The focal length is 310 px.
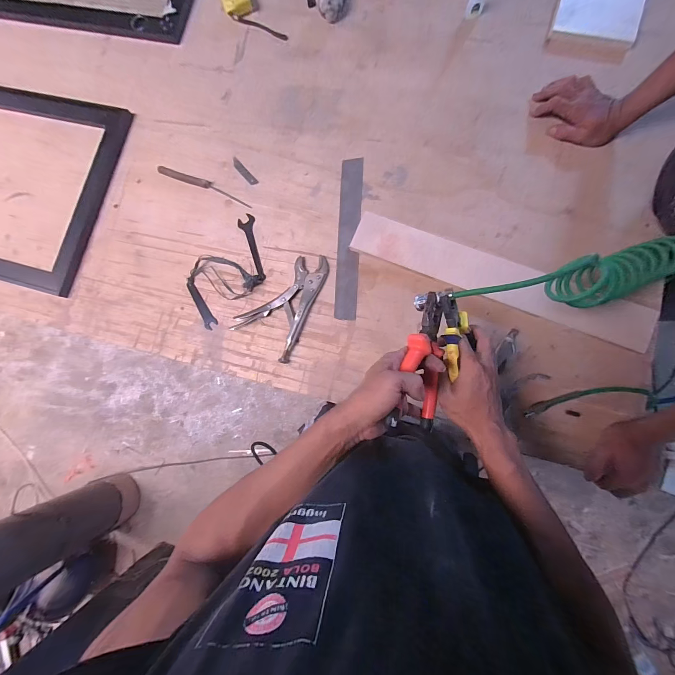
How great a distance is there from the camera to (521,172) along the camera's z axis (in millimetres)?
627

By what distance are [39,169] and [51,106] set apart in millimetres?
155

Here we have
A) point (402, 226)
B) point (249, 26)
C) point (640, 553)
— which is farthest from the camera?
point (640, 553)

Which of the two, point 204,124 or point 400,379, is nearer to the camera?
point 400,379

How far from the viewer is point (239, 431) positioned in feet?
4.639

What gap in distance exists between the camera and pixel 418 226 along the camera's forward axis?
2.065 ft

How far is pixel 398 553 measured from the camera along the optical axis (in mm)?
250

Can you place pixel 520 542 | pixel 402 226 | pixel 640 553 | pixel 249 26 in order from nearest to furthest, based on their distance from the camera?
pixel 520 542 → pixel 402 226 → pixel 249 26 → pixel 640 553

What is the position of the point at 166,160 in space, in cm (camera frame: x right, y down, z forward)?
(-38.0, -39.4, 69.6)

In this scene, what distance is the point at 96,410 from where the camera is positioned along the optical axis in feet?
4.896

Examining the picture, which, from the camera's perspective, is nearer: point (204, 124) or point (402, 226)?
point (402, 226)

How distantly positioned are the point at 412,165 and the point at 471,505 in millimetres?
621

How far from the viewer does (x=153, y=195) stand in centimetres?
70.0

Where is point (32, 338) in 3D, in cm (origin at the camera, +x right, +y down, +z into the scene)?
(-147.7, 0.5, 151.9)

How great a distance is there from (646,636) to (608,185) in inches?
62.88

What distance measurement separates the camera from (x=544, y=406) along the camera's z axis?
565 mm

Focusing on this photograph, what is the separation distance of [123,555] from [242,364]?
1.366 meters

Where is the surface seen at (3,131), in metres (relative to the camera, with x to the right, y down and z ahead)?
(-0.785, -0.485, 0.738)

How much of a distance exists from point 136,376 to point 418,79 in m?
1.589

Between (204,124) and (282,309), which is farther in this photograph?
(204,124)

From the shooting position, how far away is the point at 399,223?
24.62 inches

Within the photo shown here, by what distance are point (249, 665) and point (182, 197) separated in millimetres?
767

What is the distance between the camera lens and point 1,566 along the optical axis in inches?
38.51
